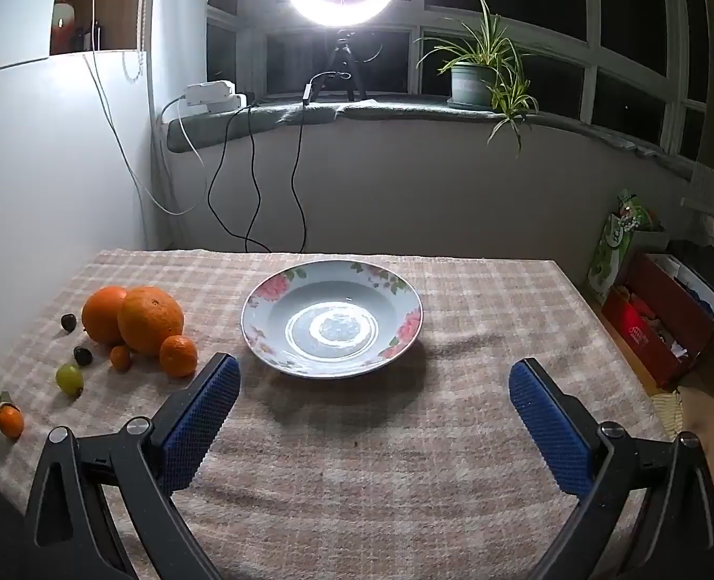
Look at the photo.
- Depth ordering question: the point at (x=468, y=65) in front of the point at (x=404, y=454) relative to the camera? (Y/N)
- N
- Give the 3D distance separating the point at (x=252, y=471) and the point at (x=589, y=399). (in centimeters) Round it.
- 30 cm
- Can you estimate how far the point at (x=481, y=380) is from the point at (x=267, y=417), in centimeters? Round it.
- 19 cm
- Need the farther of the point at (x=584, y=321) and the point at (x=481, y=380) from the camera.
- the point at (x=584, y=321)
- Check the photo: how much farther is the point at (x=267, y=417) than the point at (x=252, y=471), in centimeters? Round it.
- 4 cm
